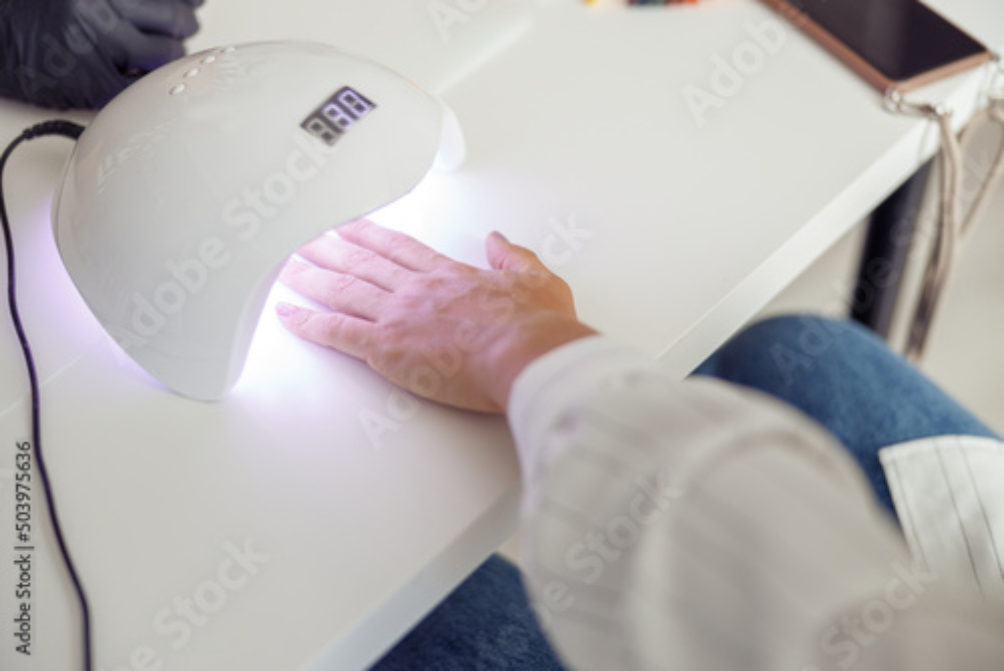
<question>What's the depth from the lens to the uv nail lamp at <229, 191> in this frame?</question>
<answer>874 mm.</answer>
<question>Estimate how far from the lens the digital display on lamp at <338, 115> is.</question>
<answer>896 mm.</answer>
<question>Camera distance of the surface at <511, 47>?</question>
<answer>1054 mm.</answer>
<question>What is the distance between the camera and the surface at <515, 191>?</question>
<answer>985 mm.</answer>
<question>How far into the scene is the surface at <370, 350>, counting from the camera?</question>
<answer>913 mm.</answer>
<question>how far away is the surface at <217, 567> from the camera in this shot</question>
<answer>859 mm.</answer>
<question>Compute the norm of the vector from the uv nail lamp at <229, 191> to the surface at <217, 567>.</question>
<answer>190 mm.</answer>
